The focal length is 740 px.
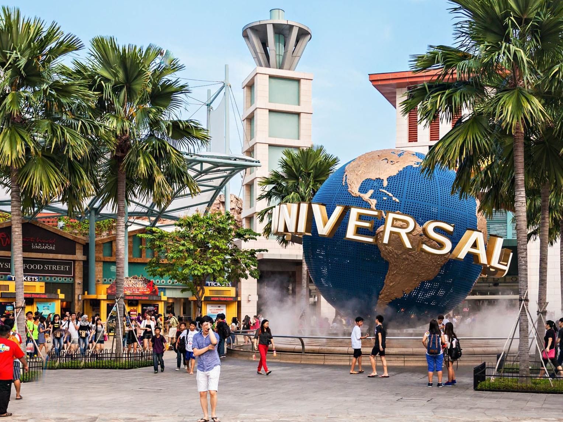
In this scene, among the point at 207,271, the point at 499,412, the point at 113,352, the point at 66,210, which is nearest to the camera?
the point at 499,412

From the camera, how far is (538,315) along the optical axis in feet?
56.4

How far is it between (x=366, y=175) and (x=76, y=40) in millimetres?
9401

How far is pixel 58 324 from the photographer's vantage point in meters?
27.5

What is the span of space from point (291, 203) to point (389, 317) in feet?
15.5

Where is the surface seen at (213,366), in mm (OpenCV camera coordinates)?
(-1073, 2466, 11664)

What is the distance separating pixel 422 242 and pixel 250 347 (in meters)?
8.98

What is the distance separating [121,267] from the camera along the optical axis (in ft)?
70.9

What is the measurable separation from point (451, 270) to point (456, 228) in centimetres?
133

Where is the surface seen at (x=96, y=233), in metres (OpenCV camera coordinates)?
(-19.74, 2.40, 78.69)

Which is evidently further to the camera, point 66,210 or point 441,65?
point 66,210

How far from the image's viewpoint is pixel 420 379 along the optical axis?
18062 mm

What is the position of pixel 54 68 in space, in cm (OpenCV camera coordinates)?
(-582, -364, 1888)

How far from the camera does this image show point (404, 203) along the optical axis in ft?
72.7

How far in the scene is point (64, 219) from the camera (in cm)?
6644

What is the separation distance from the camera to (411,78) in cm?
6053

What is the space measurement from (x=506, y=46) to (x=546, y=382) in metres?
7.14

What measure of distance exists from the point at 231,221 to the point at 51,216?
24.2 m

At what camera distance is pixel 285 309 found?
4809 cm

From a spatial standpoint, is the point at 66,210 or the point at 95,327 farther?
the point at 66,210

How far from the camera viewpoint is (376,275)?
71.9ft

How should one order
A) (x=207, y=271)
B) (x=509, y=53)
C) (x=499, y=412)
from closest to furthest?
(x=499, y=412) < (x=509, y=53) < (x=207, y=271)

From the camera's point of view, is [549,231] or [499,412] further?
[549,231]
